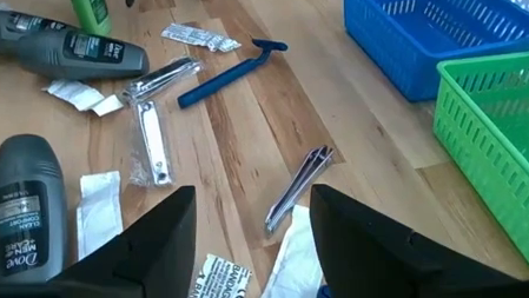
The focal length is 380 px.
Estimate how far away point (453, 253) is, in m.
0.066
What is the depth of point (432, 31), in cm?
38.9
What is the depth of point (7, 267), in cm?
20.4
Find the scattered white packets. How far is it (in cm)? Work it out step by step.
Pixel: (92, 210)
Edge pixels: (77, 216), (121, 213)
Span in the image = √((121 - 77)² + (216 - 213)²) = 44 px
True span ≈ 2.8 cm
Depth = focal length · true span / span in the image = 380 · 2.8 / 44 = 24.2 cm
